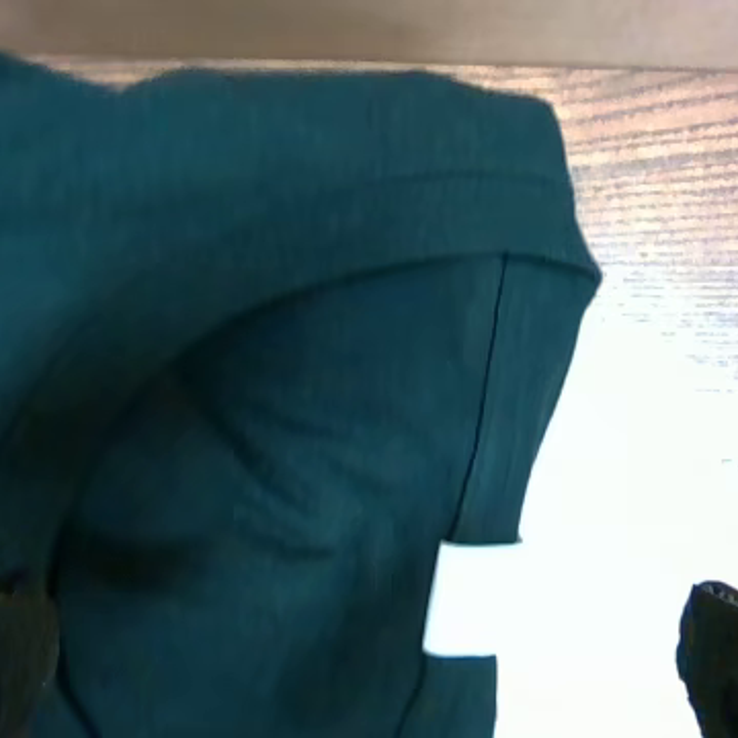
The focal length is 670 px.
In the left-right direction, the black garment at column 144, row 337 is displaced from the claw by 50 millimeters to the left.
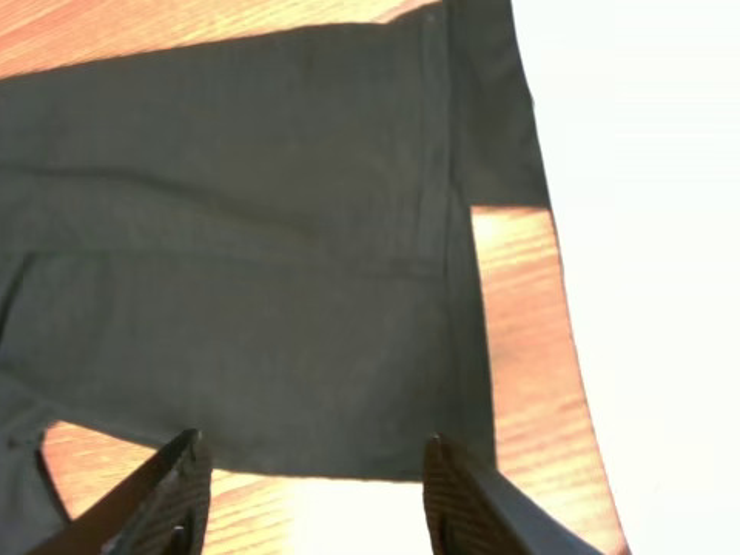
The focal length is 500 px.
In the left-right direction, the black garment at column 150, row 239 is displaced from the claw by 127 millimeters to the left.
